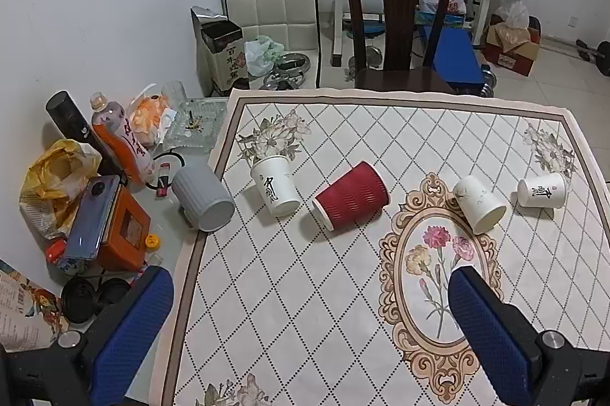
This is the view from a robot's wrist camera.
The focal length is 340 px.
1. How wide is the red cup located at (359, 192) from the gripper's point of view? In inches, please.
2.9 inches
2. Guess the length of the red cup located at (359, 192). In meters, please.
0.116 meters
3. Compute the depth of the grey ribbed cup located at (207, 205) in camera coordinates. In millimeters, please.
525 millimeters
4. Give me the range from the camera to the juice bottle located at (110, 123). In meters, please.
0.516 meters
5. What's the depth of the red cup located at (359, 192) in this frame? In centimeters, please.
52.7 centimeters
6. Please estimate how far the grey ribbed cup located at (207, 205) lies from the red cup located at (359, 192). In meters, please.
0.245 meters
